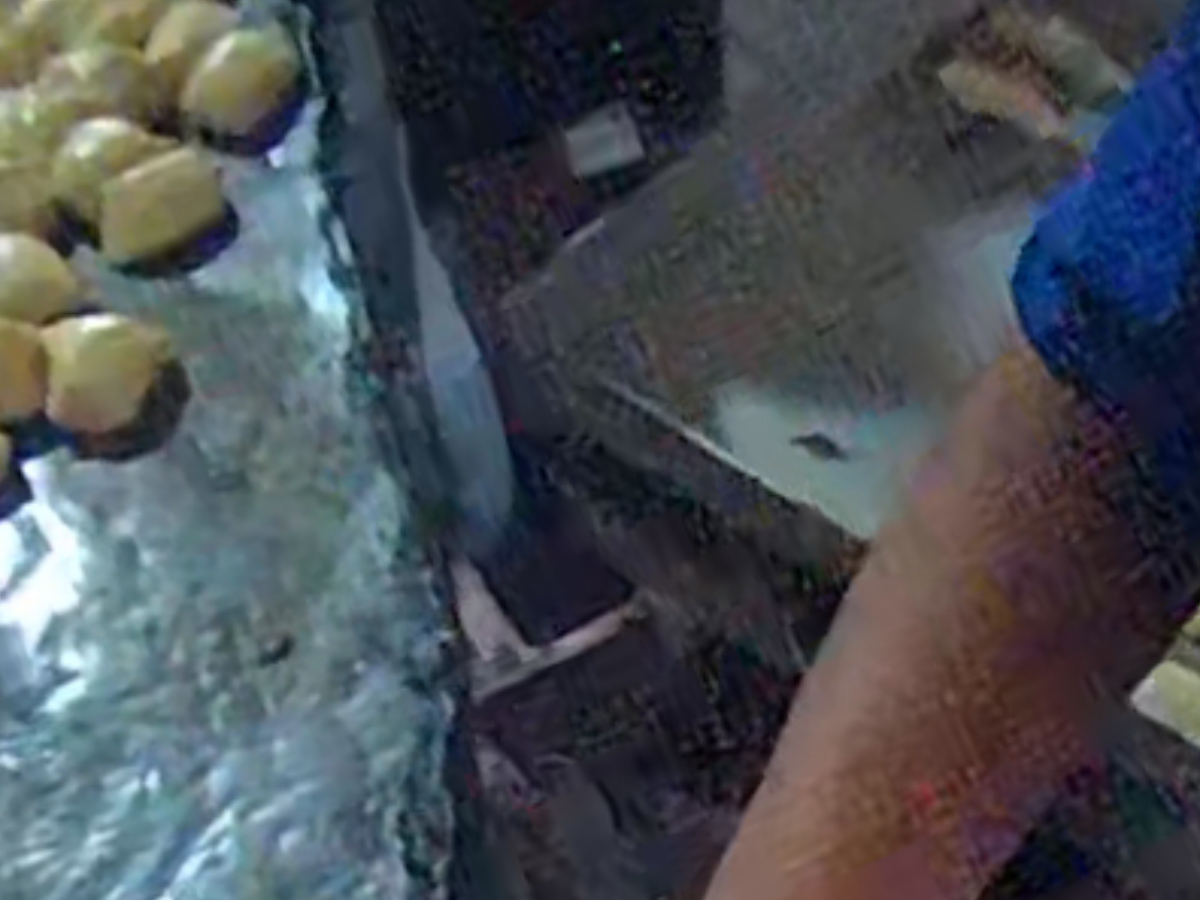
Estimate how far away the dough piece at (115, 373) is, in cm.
58.6
